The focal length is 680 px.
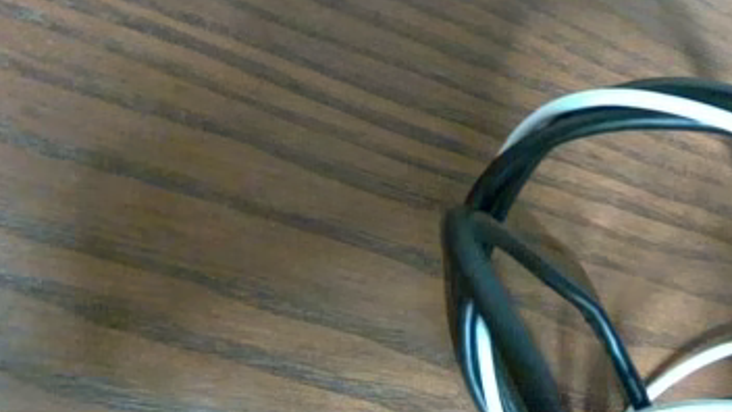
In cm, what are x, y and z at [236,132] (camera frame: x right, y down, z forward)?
(-2.5, -1.4, 13.2)

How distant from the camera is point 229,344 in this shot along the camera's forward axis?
0.13m

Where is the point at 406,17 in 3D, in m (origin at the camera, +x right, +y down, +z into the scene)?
(0.009, -0.040, 0.145)

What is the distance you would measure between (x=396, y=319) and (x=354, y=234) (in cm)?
2.0

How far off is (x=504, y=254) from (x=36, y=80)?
0.10 meters

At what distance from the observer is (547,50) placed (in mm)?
158

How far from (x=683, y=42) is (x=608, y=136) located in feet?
0.12

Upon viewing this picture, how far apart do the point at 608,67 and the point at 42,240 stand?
0.13m

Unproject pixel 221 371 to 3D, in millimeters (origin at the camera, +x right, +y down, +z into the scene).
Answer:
(-27, 32, 131)

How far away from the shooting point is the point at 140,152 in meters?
0.13

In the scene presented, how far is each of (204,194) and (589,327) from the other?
95 millimetres

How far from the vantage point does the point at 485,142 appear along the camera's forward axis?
0.15 meters

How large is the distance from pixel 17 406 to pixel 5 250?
27 mm

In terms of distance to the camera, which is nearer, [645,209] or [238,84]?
[238,84]

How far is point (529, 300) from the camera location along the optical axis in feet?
0.51

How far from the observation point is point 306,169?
0.14 metres

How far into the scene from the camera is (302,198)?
5.38 inches

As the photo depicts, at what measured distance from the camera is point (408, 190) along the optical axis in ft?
0.47

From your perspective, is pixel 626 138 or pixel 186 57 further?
pixel 626 138

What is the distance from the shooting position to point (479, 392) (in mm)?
141

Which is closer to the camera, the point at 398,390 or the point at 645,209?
the point at 398,390
